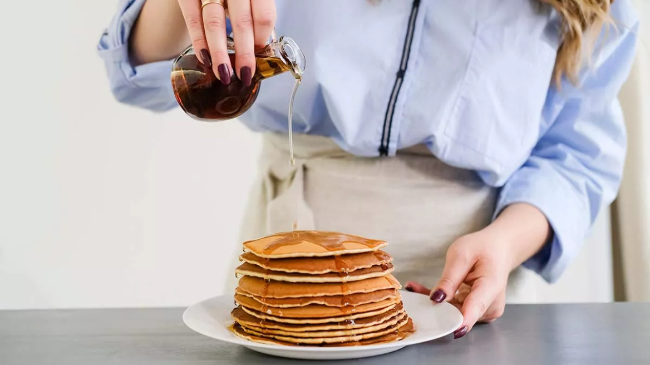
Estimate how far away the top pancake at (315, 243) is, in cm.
73.2
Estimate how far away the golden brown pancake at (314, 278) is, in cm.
72.3
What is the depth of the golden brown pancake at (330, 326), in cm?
70.7
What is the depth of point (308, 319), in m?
0.706
